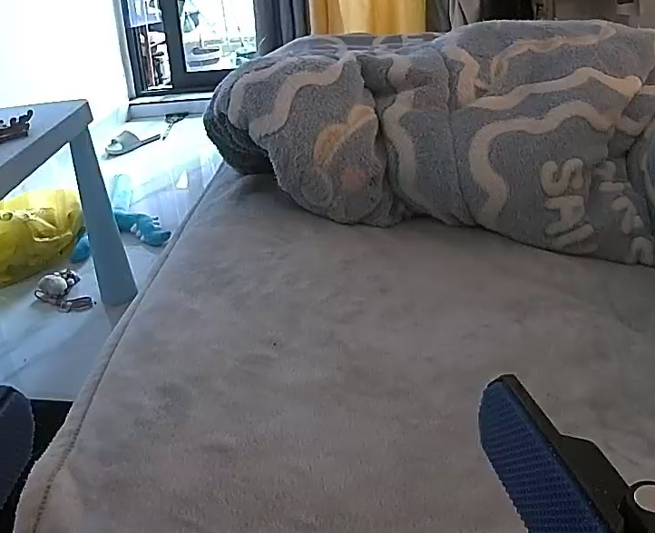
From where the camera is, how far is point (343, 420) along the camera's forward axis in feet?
1.042

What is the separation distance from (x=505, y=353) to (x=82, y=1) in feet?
7.224

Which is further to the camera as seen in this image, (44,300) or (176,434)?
(44,300)

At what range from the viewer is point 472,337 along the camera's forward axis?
391 mm

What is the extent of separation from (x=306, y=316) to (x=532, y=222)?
0.231 meters

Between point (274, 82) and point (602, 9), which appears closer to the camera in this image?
point (274, 82)

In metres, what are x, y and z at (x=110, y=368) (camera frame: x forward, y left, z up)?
(0.370, 0.152, -0.074)

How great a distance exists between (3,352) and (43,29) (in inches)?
48.96

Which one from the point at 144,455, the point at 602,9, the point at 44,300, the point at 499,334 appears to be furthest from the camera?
the point at 602,9

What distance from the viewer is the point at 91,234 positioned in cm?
111.4

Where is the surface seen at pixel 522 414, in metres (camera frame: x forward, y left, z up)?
(0.091, -0.034, -0.026)

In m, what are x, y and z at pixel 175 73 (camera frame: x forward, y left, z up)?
(2.488, 0.717, 0.926)

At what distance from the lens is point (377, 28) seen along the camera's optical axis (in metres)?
1.946

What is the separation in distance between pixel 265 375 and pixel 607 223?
1.135ft

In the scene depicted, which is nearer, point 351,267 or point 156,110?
point 351,267

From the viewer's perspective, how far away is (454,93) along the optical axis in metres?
0.526

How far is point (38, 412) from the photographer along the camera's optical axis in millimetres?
538

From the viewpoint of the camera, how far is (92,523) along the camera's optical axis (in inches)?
10.03

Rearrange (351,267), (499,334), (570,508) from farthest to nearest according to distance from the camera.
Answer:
(351,267), (499,334), (570,508)

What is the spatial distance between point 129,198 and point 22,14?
74.2 centimetres

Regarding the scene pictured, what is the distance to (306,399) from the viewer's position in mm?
333

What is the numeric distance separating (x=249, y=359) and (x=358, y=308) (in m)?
0.097

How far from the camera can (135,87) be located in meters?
2.475
